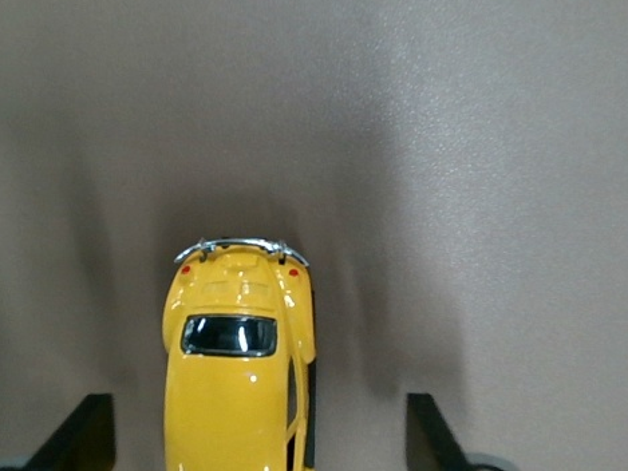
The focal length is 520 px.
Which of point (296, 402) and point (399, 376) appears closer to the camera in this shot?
point (296, 402)

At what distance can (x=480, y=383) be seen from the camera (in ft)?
0.564

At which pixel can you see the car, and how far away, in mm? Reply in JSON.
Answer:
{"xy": [240, 398], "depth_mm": 137}

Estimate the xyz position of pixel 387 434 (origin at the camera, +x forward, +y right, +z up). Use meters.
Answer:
(0.176, 0.024, -0.066)

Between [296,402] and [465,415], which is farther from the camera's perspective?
[465,415]

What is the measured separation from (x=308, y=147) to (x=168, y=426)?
90mm

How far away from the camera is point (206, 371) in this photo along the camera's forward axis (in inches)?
5.41

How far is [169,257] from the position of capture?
0.551ft

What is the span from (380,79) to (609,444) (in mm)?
139

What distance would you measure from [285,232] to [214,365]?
0.159ft

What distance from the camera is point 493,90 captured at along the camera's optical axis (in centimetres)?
15.6

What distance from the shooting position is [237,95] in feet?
0.519

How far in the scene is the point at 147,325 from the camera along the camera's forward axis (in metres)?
0.172

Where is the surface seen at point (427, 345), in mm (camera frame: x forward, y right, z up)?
(170, 36, -35)

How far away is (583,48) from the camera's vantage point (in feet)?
0.503

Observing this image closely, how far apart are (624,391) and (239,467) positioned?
0.123 metres

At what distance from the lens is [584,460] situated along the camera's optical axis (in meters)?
0.175
